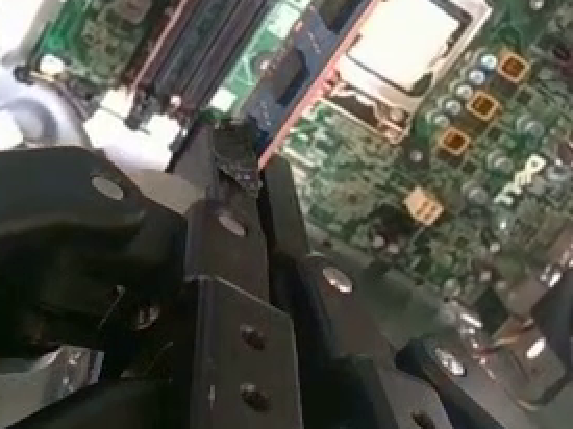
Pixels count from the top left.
Estimate the camera's range to the spot at pixel (11, 338).
10.3 centimeters
Estimate the camera's range to the spot at pixel (517, 23).
33.3 centimeters
Estimate the camera's range to the spot at pixel (386, 40).
32.3 centimeters
Estimate the camera's range to the spot at pixel (105, 51).
31.8 centimeters
Estimate the camera's range to the spot at pixel (126, 352).
10.7 centimeters
